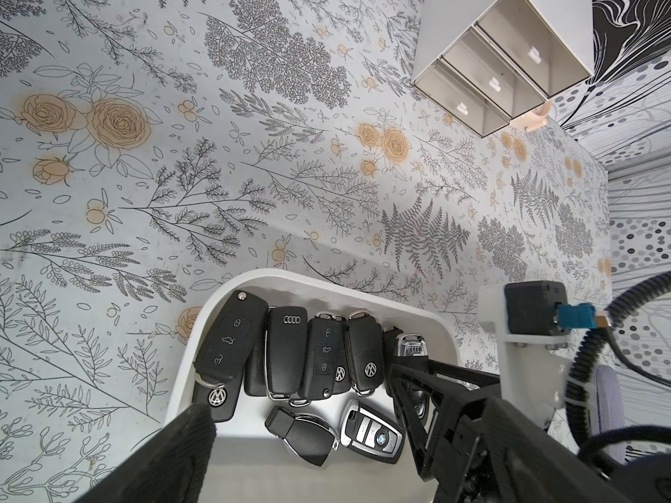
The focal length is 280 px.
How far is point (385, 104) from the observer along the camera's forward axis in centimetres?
36.0

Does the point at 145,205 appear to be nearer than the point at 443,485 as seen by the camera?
No

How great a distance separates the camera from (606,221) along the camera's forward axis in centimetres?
63.6

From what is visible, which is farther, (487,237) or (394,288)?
(487,237)

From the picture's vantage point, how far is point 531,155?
0.513 metres

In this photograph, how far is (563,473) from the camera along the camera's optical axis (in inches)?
2.41

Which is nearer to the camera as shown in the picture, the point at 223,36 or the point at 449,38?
the point at 223,36

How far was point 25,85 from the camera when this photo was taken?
8.12 inches

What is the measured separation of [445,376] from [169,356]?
24.6cm

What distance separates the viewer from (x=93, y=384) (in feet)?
0.670

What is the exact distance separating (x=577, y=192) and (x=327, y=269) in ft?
1.994

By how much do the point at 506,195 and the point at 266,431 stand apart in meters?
0.468

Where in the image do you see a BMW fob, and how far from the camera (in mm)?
(373, 431), 279 mm

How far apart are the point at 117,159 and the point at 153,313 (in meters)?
0.115

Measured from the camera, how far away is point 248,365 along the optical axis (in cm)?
23.8

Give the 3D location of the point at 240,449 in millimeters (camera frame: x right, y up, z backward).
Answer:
(-80, -157, -241)

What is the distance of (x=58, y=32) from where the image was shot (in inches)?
8.59

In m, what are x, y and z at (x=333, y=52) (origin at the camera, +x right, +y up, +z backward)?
(-0.002, 0.217, -0.331)

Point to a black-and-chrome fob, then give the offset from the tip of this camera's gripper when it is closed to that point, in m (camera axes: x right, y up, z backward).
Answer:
(302, 431), offset (-0.032, -0.097, -0.155)
